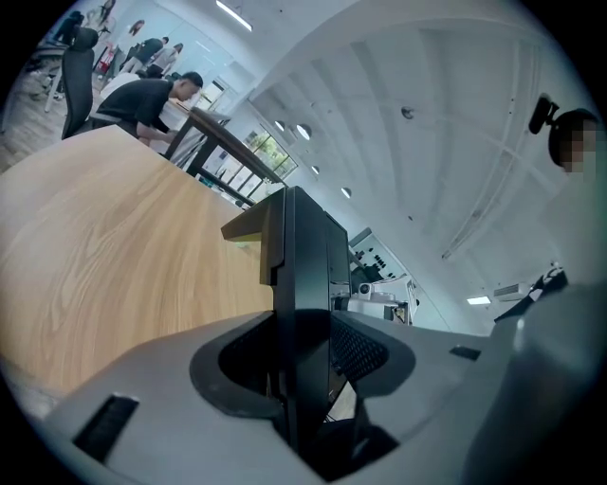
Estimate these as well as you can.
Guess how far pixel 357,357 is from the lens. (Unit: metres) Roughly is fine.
Its depth is about 0.07 m.

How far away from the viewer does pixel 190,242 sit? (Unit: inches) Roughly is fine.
Maybe 14 in.

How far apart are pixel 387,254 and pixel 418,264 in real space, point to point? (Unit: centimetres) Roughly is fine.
My estimate is 180 cm.

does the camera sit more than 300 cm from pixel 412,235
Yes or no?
yes

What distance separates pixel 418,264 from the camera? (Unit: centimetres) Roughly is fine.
I'd say 464 cm.

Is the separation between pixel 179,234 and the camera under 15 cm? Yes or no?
no

